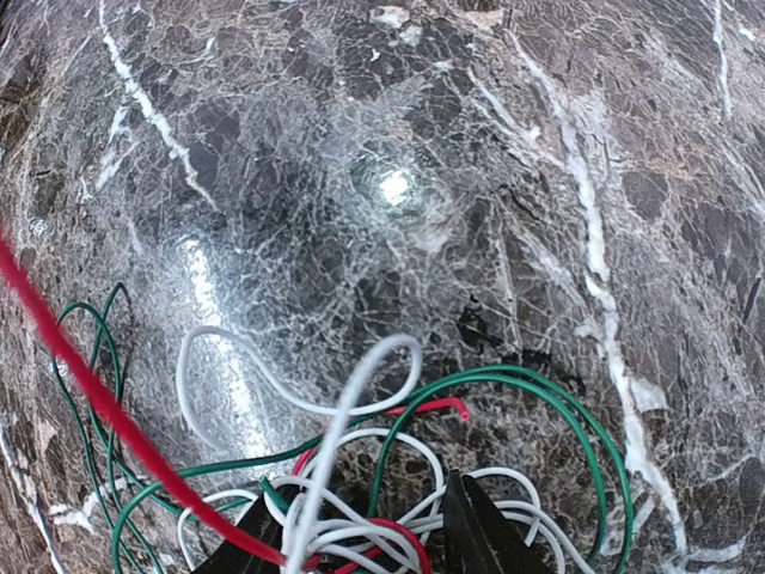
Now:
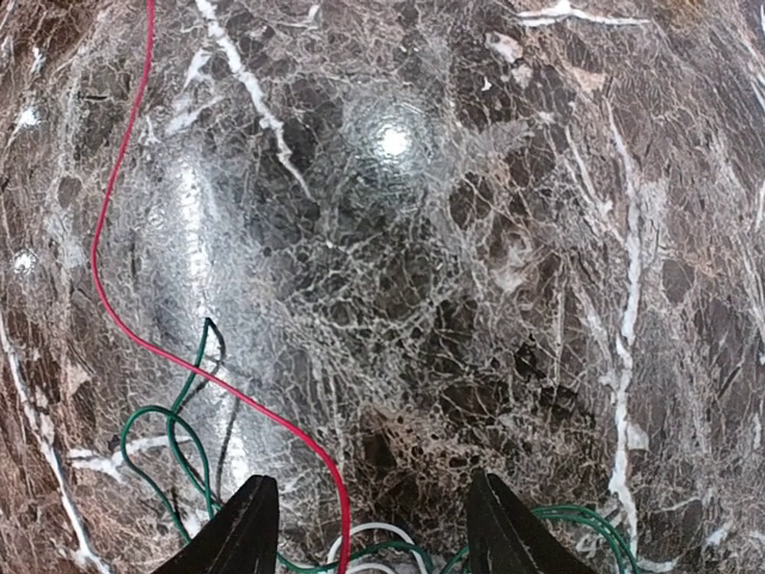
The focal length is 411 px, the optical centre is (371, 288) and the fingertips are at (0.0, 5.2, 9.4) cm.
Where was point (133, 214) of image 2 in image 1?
[75, 268]
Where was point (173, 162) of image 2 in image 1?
[103, 211]
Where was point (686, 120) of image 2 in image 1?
[608, 27]
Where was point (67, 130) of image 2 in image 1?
[23, 208]
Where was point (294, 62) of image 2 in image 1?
[195, 93]
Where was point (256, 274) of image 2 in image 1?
[177, 297]
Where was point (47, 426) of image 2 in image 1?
[30, 486]
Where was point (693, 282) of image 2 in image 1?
[668, 191]
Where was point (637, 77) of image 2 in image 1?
[540, 2]
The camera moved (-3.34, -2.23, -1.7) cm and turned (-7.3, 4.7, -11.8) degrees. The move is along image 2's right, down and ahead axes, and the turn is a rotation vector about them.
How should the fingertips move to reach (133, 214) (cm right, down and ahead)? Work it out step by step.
In image 1: (75, 268)
Lens distortion: too large to triangulate
Depth by eye: about 14.5 cm
Right of the camera: about -9.6 cm
Down from the camera: about -3.0 cm
Offset = (right, down, depth) - fingertips = (-9.6, -3.0, 14.5) - (0.0, 5.2, 9.4) = (-9.6, -8.2, 5.1) cm
Is that point where the fingertips would close? no
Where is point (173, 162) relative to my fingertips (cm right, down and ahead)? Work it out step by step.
In image 1: (103, 211)
Lens distortion: too large to triangulate
Depth by eye: about 14.5 cm
Right of the camera: about -7.8 cm
Down from the camera: about -5.0 cm
Offset = (right, down, depth) - fingertips = (-7.8, -5.0, 14.5) - (0.0, 5.2, 9.4) = (-7.8, -10.2, 5.1) cm
Is that point where the fingertips would close? no
